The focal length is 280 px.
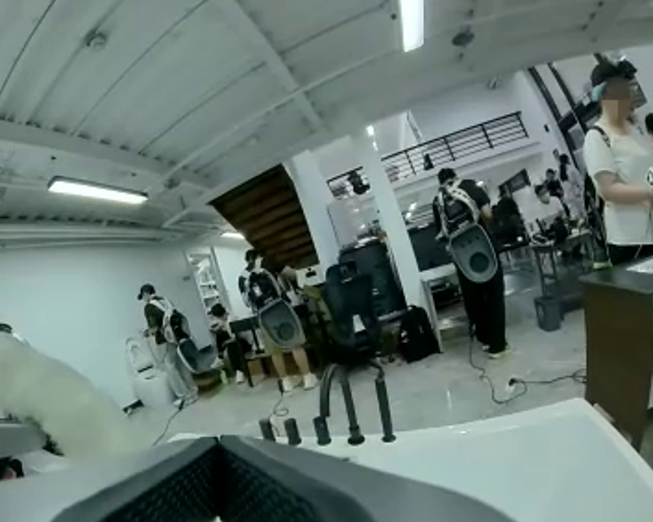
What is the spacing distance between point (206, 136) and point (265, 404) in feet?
9.270

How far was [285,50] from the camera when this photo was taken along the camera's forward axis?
78.18 inches

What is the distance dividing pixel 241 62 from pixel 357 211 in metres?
3.086

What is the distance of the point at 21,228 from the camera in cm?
163.9

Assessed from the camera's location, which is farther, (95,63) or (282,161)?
(282,161)

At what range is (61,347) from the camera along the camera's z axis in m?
1.994

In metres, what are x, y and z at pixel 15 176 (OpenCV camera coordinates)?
(-2.495, -0.871, 1.390)

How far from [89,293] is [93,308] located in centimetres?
20.0

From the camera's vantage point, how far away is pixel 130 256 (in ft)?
11.076

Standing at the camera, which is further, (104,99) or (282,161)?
(282,161)

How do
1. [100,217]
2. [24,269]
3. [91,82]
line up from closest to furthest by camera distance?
1. [91,82]
2. [24,269]
3. [100,217]

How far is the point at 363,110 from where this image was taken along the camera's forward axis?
10.182 feet

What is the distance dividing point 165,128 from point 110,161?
593 mm

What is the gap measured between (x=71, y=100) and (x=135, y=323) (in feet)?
9.452

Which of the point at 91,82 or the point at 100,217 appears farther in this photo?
the point at 100,217

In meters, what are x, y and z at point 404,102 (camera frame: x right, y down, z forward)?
(0.916, -1.697, 3.064)

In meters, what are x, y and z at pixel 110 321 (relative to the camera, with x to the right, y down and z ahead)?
(-2.657, 0.718, 2.720)

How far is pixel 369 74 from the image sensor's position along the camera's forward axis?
274.0 centimetres

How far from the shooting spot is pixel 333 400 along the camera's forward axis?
243.5 centimetres

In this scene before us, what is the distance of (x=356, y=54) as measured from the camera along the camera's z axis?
7.754 ft

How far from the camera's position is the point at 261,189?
13.429ft

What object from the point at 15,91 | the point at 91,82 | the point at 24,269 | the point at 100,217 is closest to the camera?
the point at 15,91

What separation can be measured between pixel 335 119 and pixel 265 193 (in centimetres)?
152.9
